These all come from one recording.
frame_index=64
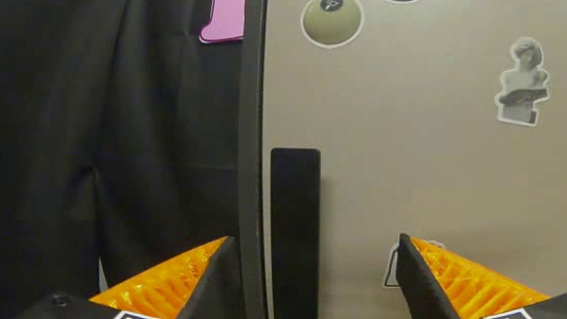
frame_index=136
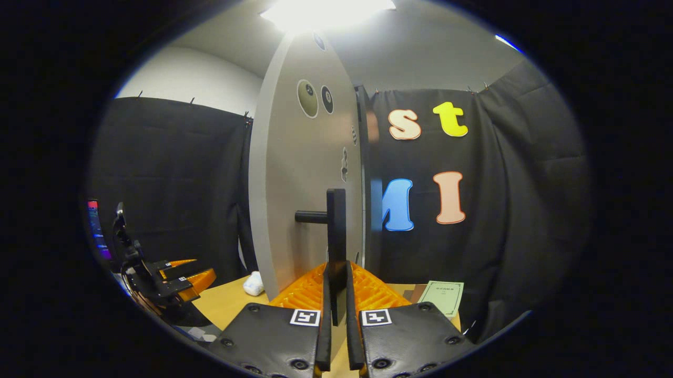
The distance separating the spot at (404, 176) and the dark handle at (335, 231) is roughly 0.732 m.
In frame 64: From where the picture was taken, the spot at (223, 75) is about 0.878 m away.
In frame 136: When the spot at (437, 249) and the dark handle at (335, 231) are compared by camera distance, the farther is the spot at (437, 249).
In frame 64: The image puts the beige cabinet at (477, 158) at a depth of 0.185 m.
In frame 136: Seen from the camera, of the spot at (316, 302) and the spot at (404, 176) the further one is the spot at (404, 176).
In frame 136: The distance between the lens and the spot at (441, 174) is 0.695 m.
